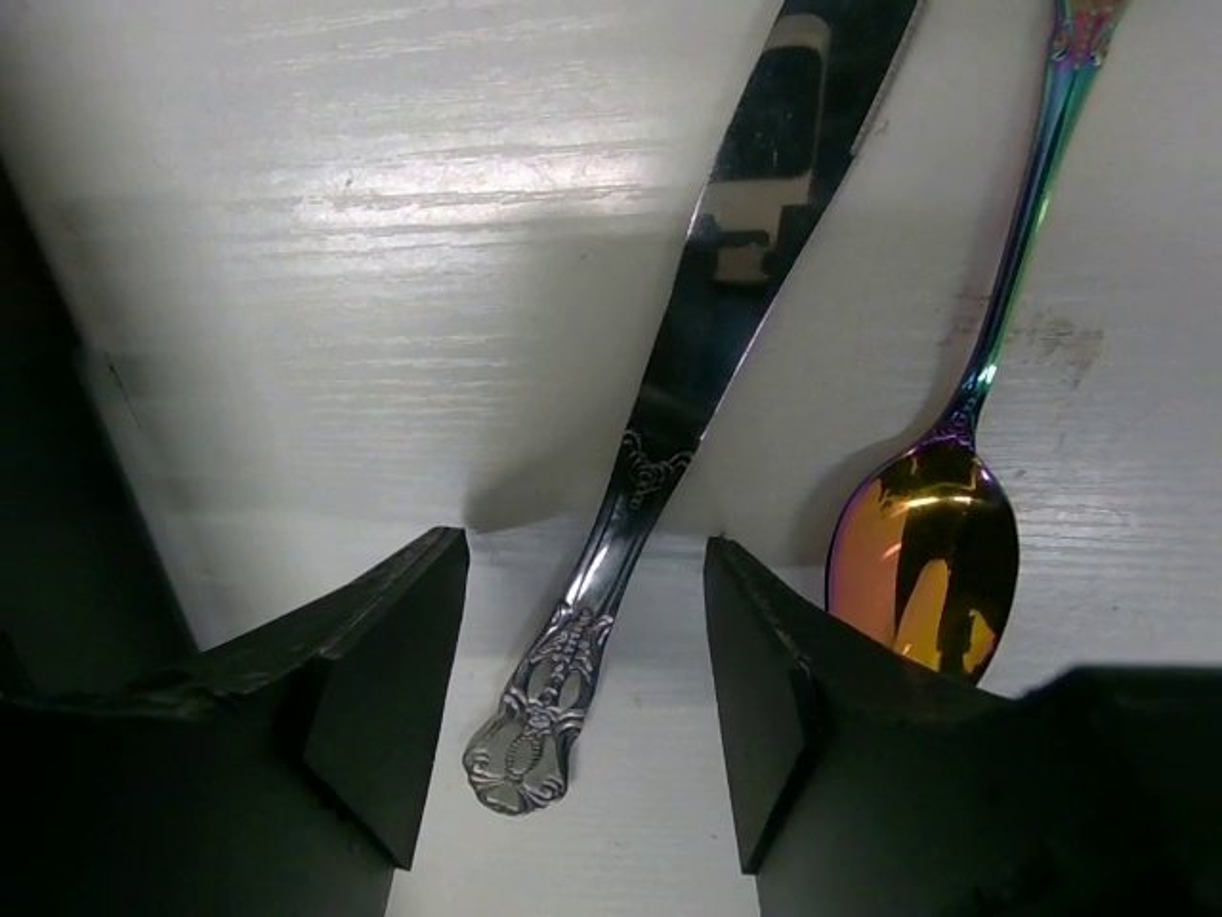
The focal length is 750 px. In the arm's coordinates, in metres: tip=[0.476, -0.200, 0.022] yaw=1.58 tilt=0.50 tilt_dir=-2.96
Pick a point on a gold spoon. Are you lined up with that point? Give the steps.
Gold spoon: pixel (923, 558)
Where the gripper would land: (583, 540)
Offset right in the picture ≈ 0.063 m
Offset up in the picture ≈ 0.006 m (measured in the arm's xy plane; from this camera angle, the point appears below the landing spot)
Picture right, in the arm's axes = (cos(yaw), sin(yaw)) = (cos(1.58), sin(1.58)) = (-0.009, 1.000)
Picture up, in the arm's axes = (-sin(yaw), cos(yaw)) = (-1.000, -0.009)
Move = offset right · picture right + offset up · picture up = 0.063 · (-0.009, 1.000) + 0.006 · (-1.000, -0.009) = (-0.007, 0.063) m
Target = tip + move = (0.476, -0.200) + (-0.007, 0.063) = (0.469, -0.137) m
Distance to move = √((-0.007)² + 0.063²) = 0.063 m
Lined up (within 0.02 m)? 0.063 ≥ 0.02, so no
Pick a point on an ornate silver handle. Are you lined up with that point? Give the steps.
Ornate silver handle: pixel (516, 759)
Where the gripper would land: (583, 540)
Offset right in the picture ≈ -0.018 m
Offset up in the picture ≈ -0.064 m
Picture right, in the arm's axes = (cos(yaw), sin(yaw)) = (cos(1.58), sin(1.58)) = (-0.009, 1.000)
Picture up, in the arm's axes = (-sin(yaw), cos(yaw)) = (-1.000, -0.009)
Move = offset right · picture right + offset up · picture up = -0.018 · (-0.009, 1.000) + (-0.064) · (-1.000, -0.009) = (0.064, -0.017) m
Target = tip + move = (0.476, -0.200) + (0.064, -0.017) = (0.540, -0.217) m
Distance to move = √(0.064² + (-0.017)²) = 0.066 m
Lined up (within 0.02 m)? 0.066 ≥ 0.02, so no
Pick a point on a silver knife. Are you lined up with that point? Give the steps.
Silver knife: pixel (816, 85)
Where the gripper would land: (583, 540)
Offset right in the picture ≈ 0.038 m
Offset up in the picture ≈ 0.083 m
Picture right, in the arm's axes = (cos(yaw), sin(yaw)) = (cos(1.58), sin(1.58)) = (-0.009, 1.000)
Picture up, in the arm's axes = (-sin(yaw), cos(yaw)) = (-1.000, -0.009)
Move = offset right · picture right + offset up · picture up = 0.038 · (-0.009, 1.000) + 0.083 · (-1.000, -0.009) = (-0.083, 0.037) m
Target = tip + move = (0.476, -0.200) + (-0.083, 0.037) = (0.393, -0.163) m
Distance to move = √((-0.083)² + 0.037²) = 0.091 m
Lined up (within 0.02 m)? 0.091 ≥ 0.02, so no
